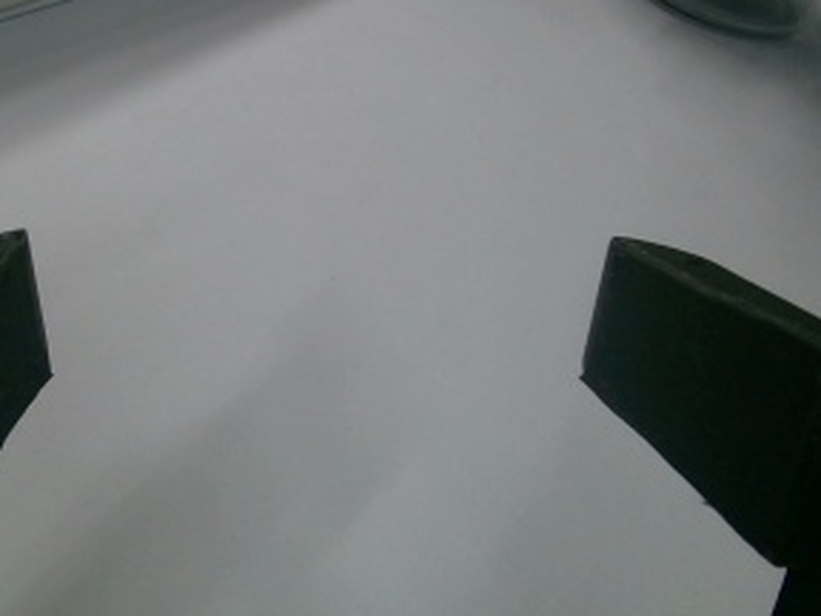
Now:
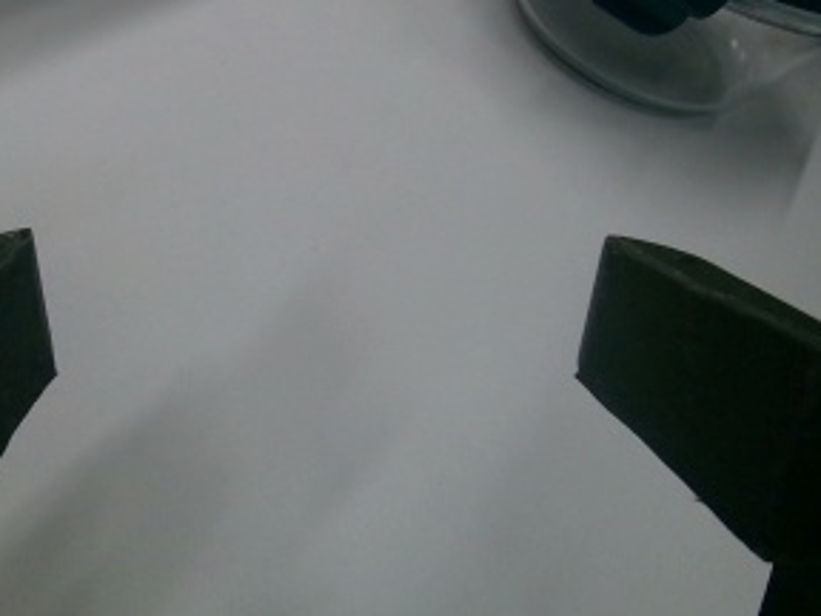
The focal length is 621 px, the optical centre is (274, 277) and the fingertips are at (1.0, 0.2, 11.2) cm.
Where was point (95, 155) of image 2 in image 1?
[121, 200]
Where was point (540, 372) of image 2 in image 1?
[563, 388]
